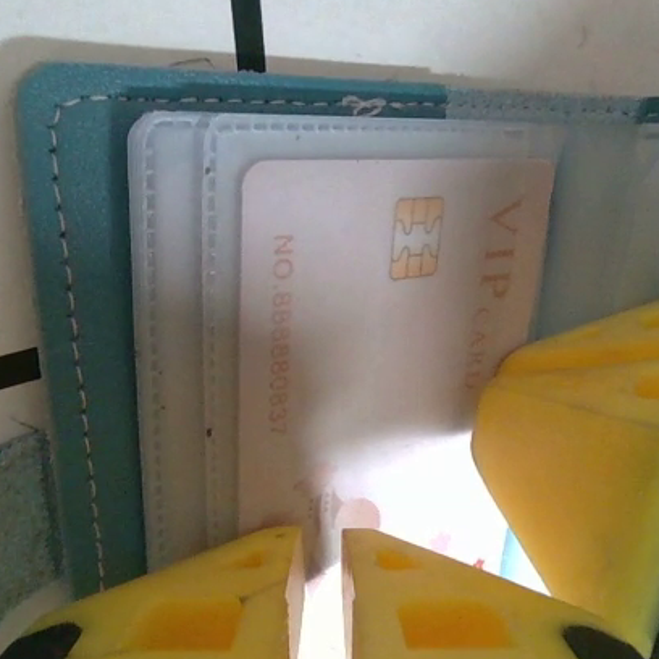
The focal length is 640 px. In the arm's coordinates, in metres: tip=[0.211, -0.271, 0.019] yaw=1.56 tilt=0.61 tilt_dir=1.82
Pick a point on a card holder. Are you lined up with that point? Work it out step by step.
Card holder: pixel (65, 338)
Where the gripper would land if lowered straight down: (315, 552)
Offset right in the image ≈ -0.030 m
Offset up in the image ≈ 0.038 m
Image right, in the arm's axes = (cos(yaw), sin(yaw)) = (cos(1.56), sin(1.56)) = (0.011, 1.000)
Image up, in the arm's axes = (-sin(yaw), cos(yaw)) = (-1.000, 0.011)
Move = offset right * image right + offset up * image up = -0.030 * (0.011, 1.000) + 0.038 * (-1.000, 0.011) = (-0.038, -0.030) m
Target = tip + move = (0.211, -0.271) + (-0.038, -0.030) = (0.173, -0.301) m
Distance to move = sqrt((-0.038)^2 + (-0.030)^2) = 0.048 m
Lined up (within 0.02 m)? 0.048 >= 0.02, so no
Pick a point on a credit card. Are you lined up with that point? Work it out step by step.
Credit card: pixel (364, 360)
Where the gripper would land if lowered straight down: (315, 552)
Offset right in the image ≈ 0.007 m
Offset up in the image ≈ 0.029 m
Image right, in the arm's axes = (cos(yaw), sin(yaw)) = (cos(1.56), sin(1.56)) = (0.011, 1.000)
Image up, in the arm's axes = (-sin(yaw), cos(yaw)) = (-1.000, 0.011)
Move = offset right * image right + offset up * image up = 0.007 * (0.011, 1.000) + 0.029 * (-1.000, 0.011) = (-0.029, 0.007) m
Target = tip + move = (0.211, -0.271) + (-0.029, 0.007) = (0.182, -0.264) m
Distance to move = sqrt((-0.029)^2 + 0.007^2) = 0.030 m
Lined up (within 0.02 m)? 0.030 >= 0.02, so no
